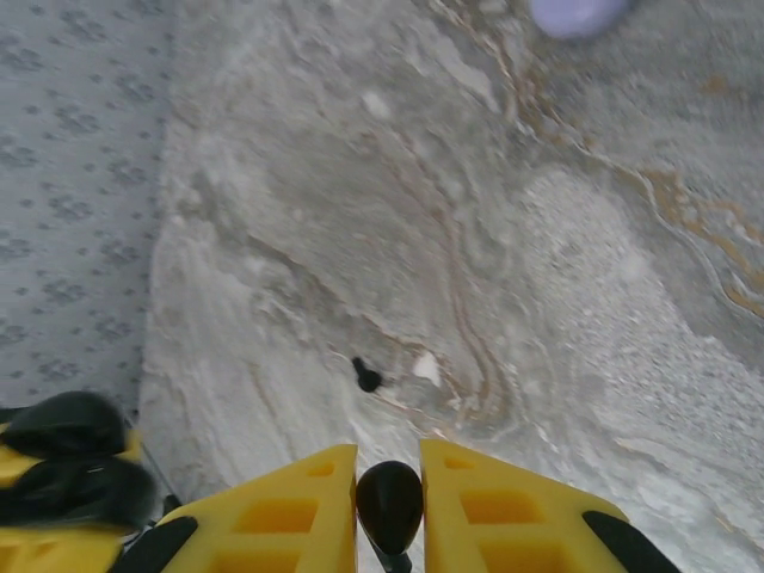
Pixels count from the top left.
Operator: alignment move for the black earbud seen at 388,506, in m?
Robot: 0.000 m left, 0.004 m down
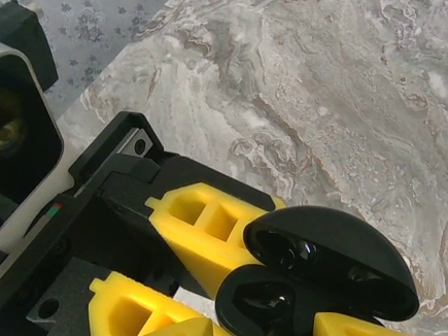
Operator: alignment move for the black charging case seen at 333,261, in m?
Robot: 0.017 m right, 0.013 m up
